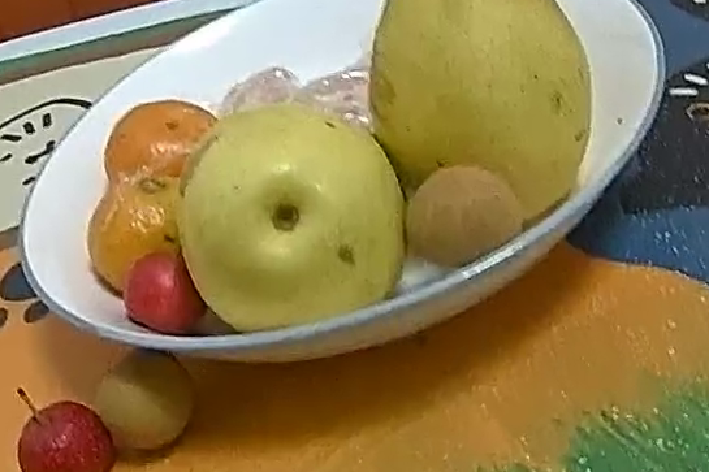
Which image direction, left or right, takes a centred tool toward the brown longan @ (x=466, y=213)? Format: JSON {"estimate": "right"}
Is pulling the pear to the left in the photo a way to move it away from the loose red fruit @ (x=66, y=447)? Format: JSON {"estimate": "no"}
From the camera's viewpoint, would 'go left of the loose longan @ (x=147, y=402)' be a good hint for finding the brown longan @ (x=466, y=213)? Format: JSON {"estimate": "no"}
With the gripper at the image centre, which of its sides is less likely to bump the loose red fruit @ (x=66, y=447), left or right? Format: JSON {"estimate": "right"}
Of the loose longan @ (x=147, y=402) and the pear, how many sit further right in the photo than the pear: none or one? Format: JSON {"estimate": "none"}
